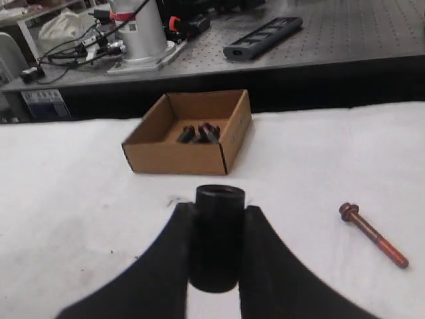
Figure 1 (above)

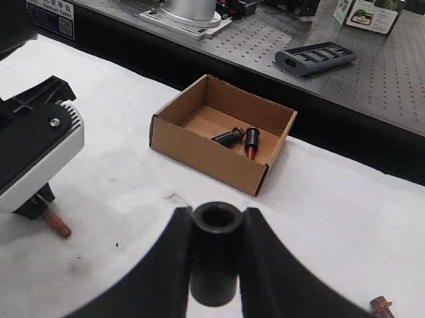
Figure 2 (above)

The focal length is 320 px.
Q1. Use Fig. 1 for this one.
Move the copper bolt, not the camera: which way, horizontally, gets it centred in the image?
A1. left

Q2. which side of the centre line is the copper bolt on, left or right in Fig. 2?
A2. right

